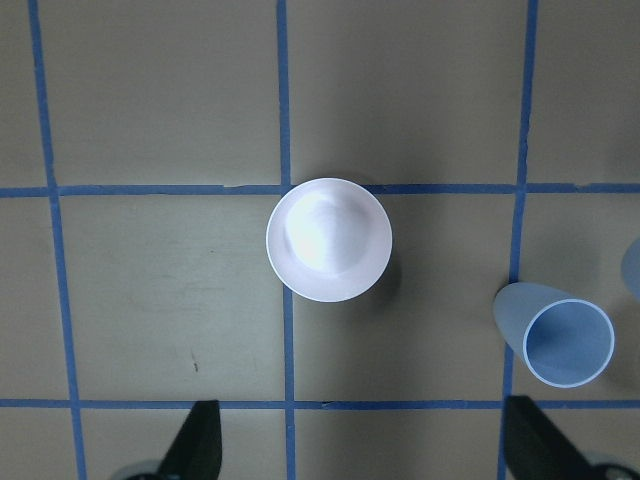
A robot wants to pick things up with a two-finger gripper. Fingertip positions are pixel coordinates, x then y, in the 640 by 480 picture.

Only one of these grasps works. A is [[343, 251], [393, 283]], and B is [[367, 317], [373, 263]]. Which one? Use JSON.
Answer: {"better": "A", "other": "finger_hits_object"}

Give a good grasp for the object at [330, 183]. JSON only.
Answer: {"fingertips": [[356, 235], [397, 232]]}

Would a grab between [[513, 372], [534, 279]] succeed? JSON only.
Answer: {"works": true}

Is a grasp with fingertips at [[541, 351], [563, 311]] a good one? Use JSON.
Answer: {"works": false, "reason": "misses"}

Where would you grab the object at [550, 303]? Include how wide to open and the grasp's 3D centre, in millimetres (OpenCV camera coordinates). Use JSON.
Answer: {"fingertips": [[519, 369], [585, 292]], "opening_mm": 90, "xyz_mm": [206, 81, 417]}

